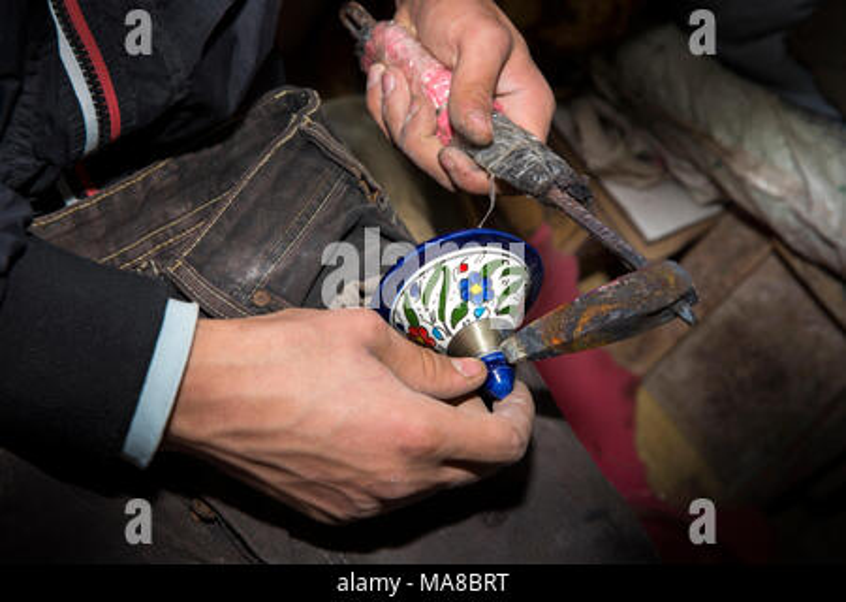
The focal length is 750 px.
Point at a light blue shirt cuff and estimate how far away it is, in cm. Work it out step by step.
Position in the image: (160, 382)
Opposite edges: (136, 465), (187, 303)
Span in the image = √((187 − 136)² + (465 − 303)²) = 170 px
Real span ≈ 7.2 cm
Distance from the camera = focal length × real span ÷ span in the image = 750 × 7.2 ÷ 170 = 31.8 cm
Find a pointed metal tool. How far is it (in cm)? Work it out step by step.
Position in the image: (606, 315)
Opposite edges: (504, 354), (690, 281)
Span in the image = √((690 − 504)² + (354 − 281)²) = 200 px
Real span ≈ 9.3 cm
Distance from the camera = focal length × real span ÷ span in the image = 750 × 9.3 ÷ 200 = 34.9 cm
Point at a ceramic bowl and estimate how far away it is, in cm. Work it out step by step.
Position in the image: (465, 296)
Opposite edges: (380, 296), (536, 296)
Span in the image = 536 − 380 = 156 px
Real span ≈ 8.3 cm
Distance from the camera = focal length × real span ÷ span in the image = 750 × 8.3 ÷ 156 = 39.9 cm
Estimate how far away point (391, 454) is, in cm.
34.2
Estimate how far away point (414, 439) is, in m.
0.34
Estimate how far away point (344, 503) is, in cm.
36.7
